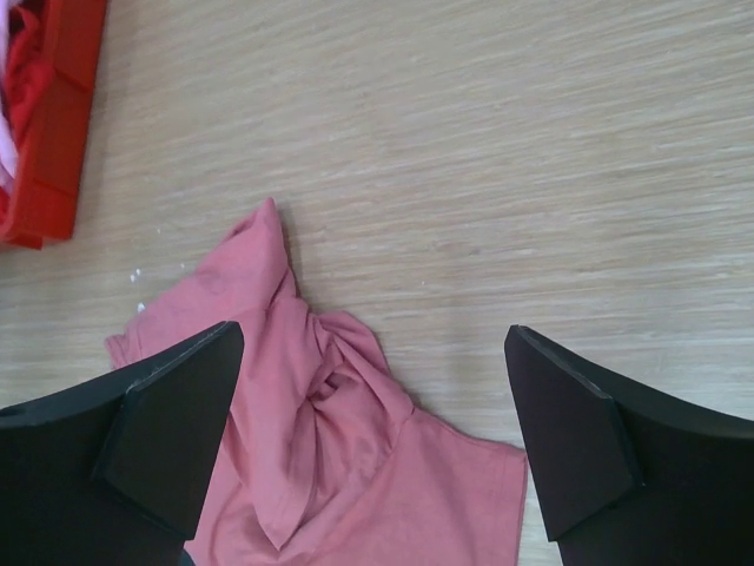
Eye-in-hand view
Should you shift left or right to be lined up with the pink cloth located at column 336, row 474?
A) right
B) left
B
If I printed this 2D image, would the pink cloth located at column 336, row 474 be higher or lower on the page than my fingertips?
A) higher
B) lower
B
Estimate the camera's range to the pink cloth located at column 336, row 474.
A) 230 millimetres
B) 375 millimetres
B
